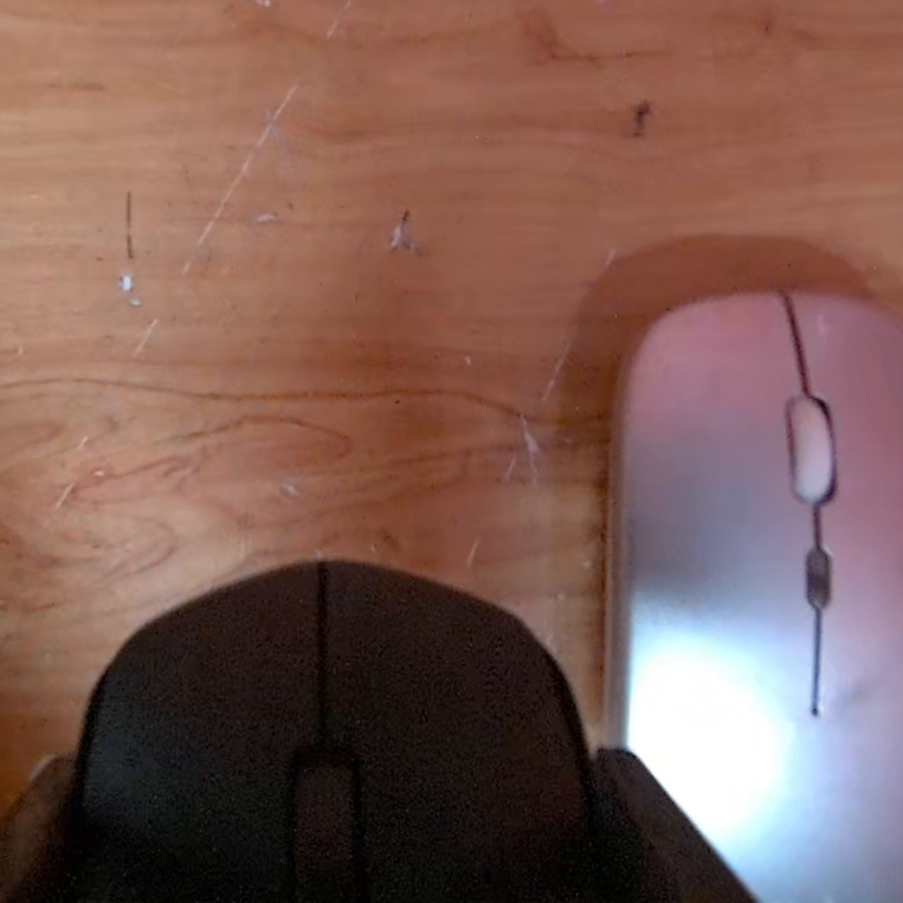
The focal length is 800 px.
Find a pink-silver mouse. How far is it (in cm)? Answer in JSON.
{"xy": [792, 566], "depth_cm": 12.5}
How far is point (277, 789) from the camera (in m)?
0.07
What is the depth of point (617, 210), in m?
0.14
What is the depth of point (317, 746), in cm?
7.2
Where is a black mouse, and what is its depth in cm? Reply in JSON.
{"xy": [335, 868], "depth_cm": 6.6}
